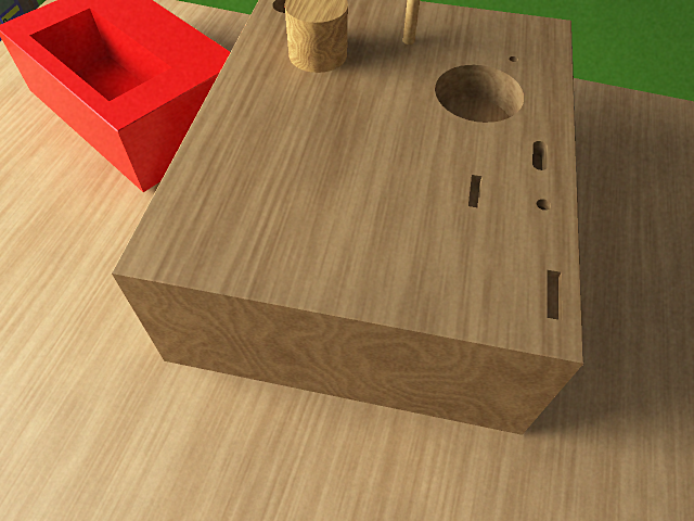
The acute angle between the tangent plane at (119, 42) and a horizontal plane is 90°.
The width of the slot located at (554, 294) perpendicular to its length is 0.005 meters.
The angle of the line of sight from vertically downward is 35°.
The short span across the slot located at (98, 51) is 0.041 meters.
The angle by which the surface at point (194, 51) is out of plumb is 90°.
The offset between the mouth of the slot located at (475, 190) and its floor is 0.005 meters.
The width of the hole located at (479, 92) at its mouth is 0.042 meters.
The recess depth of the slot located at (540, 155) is 0.008 meters.
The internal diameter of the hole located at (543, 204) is 0.006 meters.
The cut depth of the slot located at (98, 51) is 0.034 meters.
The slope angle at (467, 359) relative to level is 90°.
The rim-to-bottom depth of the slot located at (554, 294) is 0.004 meters.
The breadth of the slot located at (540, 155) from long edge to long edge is 0.006 meters.
